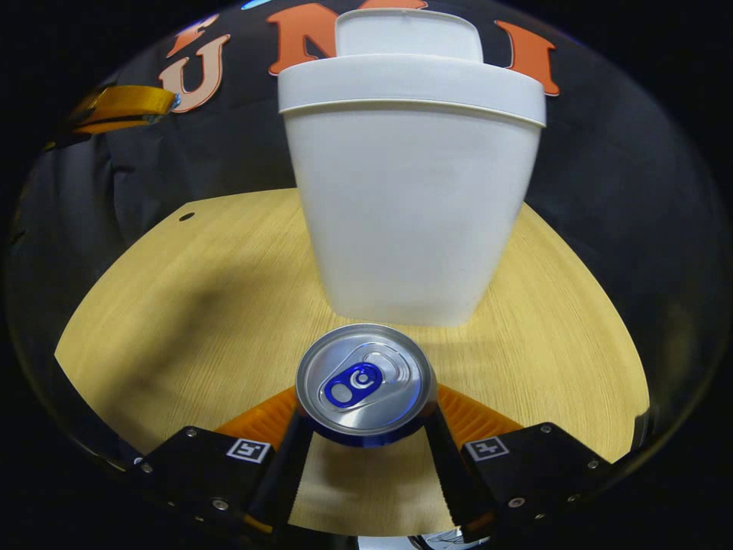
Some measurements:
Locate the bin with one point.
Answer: (408,214)
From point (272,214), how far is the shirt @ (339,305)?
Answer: No shirt in view.
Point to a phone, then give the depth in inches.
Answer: Can't see any phone.
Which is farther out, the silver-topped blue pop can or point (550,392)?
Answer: Point (550,392).
